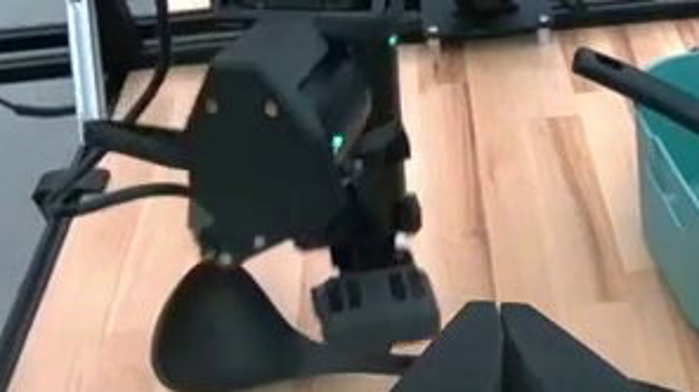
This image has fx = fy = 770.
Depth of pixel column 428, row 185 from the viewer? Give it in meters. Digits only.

0.618

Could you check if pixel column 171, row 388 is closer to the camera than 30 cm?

no

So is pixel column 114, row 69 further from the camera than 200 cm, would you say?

no

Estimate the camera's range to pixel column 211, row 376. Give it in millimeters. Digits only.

484

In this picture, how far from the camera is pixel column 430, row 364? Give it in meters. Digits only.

0.082

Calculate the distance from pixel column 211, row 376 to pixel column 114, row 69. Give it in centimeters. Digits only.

41.5

